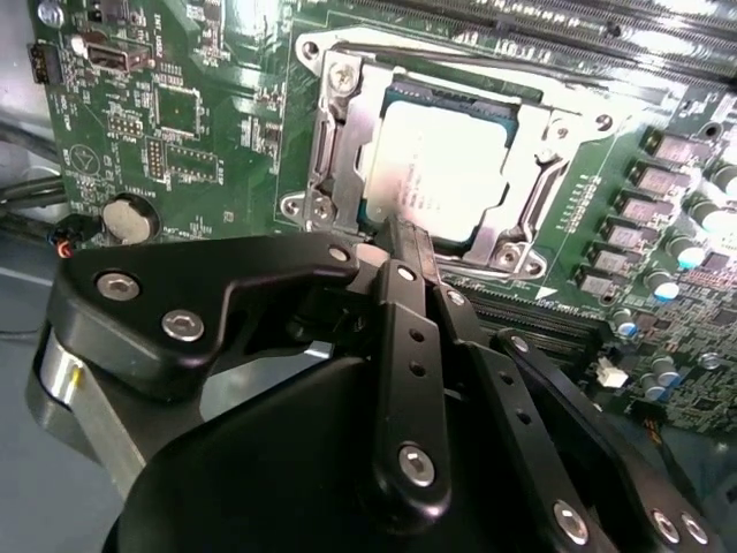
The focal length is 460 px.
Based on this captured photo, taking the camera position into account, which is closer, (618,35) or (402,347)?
(402,347)

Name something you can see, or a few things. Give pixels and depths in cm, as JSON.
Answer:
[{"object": "cpu", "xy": [442, 173], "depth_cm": 15.0}, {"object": "metal-framed socket", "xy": [333, 150], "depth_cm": 15.3}]

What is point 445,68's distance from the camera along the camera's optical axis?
0.452 feet

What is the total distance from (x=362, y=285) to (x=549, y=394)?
50 mm

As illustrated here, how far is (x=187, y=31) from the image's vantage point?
0.478 ft

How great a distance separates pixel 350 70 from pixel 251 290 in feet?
0.277

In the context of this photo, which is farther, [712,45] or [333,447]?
[712,45]

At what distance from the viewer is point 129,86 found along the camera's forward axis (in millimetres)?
159

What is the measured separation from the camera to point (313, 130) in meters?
0.157

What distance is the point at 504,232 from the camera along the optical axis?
0.163 m

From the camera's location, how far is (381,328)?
0.091 metres

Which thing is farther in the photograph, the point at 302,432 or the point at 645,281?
the point at 645,281

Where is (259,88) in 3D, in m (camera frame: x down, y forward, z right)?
(-0.062, 0.152, -0.036)

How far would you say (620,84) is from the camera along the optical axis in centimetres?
13.4

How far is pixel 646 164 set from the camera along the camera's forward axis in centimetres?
14.3

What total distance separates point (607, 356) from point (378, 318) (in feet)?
0.404

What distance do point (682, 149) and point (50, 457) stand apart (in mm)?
221

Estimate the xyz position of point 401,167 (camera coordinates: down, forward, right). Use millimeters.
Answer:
(-35, 151, 11)
